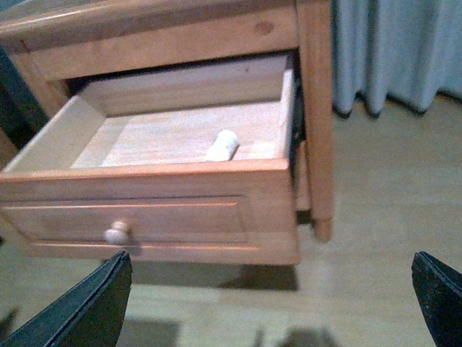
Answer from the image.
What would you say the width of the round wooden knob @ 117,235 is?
1in
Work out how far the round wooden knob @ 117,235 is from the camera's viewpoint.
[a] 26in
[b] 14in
b
